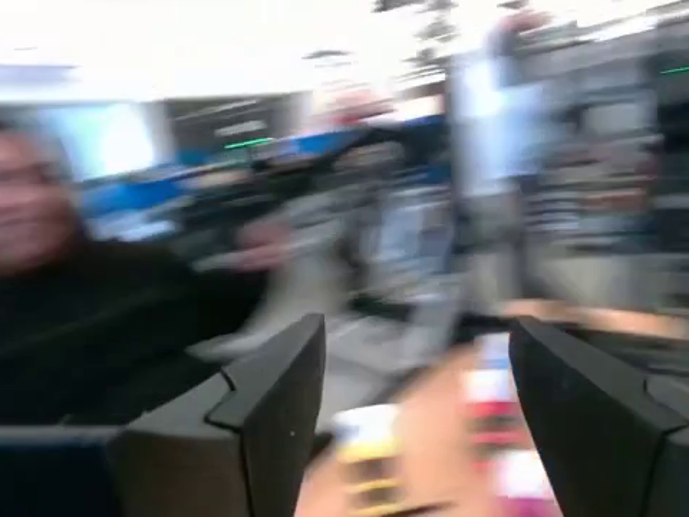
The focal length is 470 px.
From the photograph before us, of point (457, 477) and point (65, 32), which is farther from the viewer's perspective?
point (65, 32)

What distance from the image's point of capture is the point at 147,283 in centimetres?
67.4

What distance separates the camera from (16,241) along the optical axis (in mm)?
579

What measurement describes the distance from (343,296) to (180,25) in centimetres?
223.3

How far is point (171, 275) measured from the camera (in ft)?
2.296

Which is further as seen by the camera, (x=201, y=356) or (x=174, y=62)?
(x=174, y=62)

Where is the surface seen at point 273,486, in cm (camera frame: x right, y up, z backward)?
(-1.1, -3.5, -7.2)

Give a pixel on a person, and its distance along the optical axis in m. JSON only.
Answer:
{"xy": [9, 259], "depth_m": 0.579}

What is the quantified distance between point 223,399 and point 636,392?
0.197ft

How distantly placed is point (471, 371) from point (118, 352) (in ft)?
1.574

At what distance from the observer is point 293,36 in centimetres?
254.8

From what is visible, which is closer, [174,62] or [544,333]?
[544,333]

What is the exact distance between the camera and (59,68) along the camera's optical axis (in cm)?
237.5

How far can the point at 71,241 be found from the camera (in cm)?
62.6

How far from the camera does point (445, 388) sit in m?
0.626

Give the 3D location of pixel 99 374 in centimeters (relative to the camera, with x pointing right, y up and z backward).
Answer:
(-31.0, -14.7, -61.6)

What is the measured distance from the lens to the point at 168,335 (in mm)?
677
